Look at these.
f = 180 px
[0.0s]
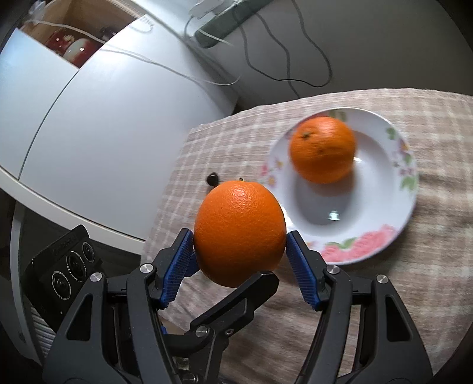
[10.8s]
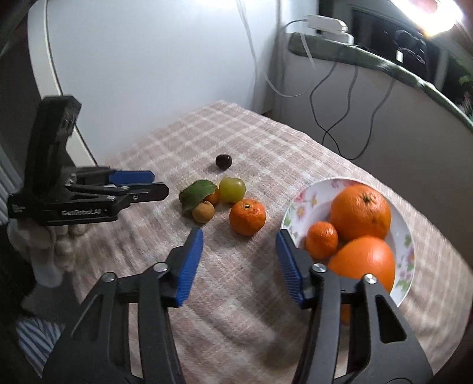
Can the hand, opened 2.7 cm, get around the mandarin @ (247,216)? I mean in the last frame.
No
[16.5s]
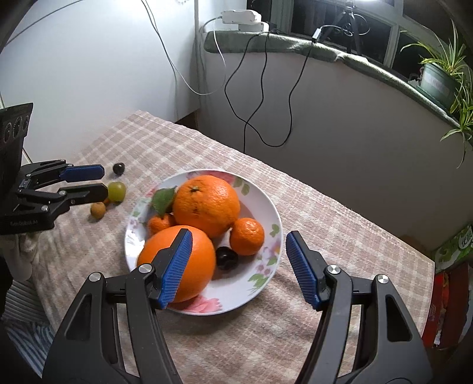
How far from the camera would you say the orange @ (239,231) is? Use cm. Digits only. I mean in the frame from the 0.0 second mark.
9.8
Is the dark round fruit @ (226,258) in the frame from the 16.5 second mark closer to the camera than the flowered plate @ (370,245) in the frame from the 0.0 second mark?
No
